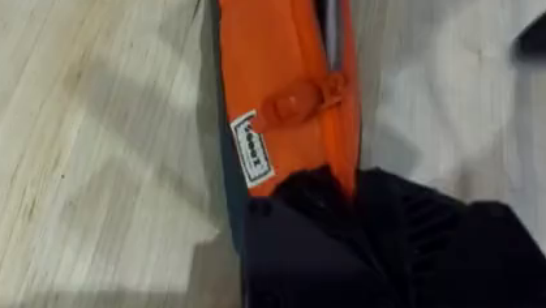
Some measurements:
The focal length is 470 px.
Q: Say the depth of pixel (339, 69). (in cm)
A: 20.0cm
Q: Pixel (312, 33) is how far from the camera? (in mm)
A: 201mm
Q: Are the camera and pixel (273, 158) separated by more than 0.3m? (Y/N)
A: N
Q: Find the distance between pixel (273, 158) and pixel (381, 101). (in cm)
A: 14.6cm
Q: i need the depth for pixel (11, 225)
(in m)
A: 0.250m
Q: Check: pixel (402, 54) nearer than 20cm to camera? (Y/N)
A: N
